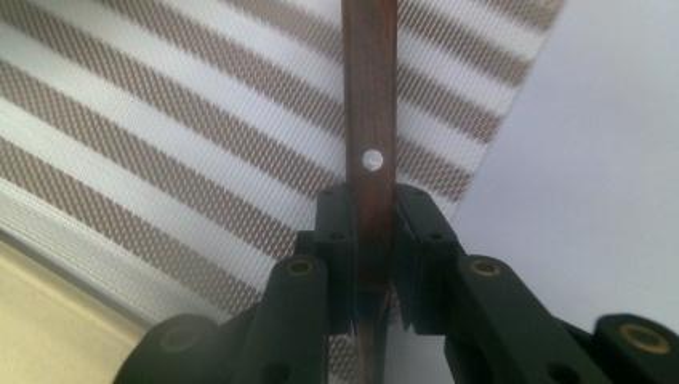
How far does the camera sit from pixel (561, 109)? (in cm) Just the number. 12.0
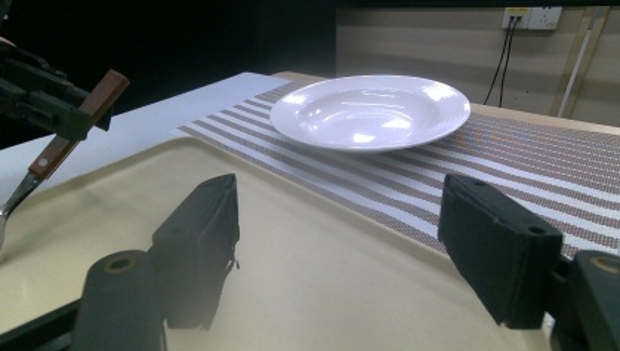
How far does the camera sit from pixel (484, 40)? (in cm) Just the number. 125.5
